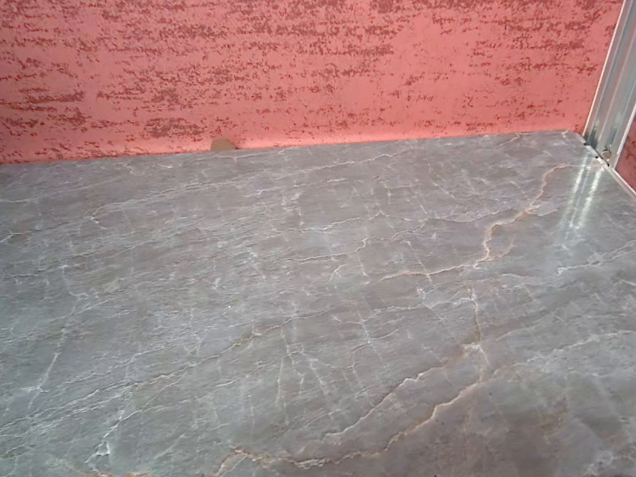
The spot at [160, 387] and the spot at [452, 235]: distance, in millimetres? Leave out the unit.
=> 209
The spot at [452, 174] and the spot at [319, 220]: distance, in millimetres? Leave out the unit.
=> 131
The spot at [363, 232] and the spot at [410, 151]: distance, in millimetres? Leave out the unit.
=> 126
